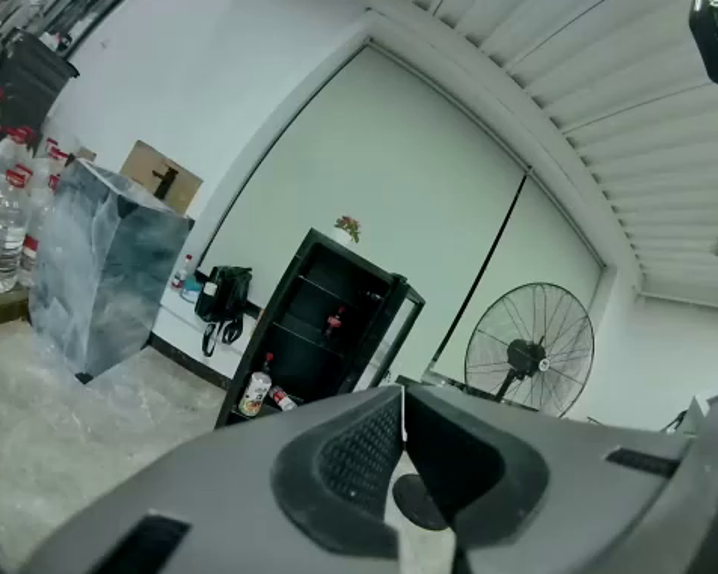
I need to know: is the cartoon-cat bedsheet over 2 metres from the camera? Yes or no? No cartoon-cat bedsheet visible.
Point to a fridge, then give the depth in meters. 320,329, 1.11 metres
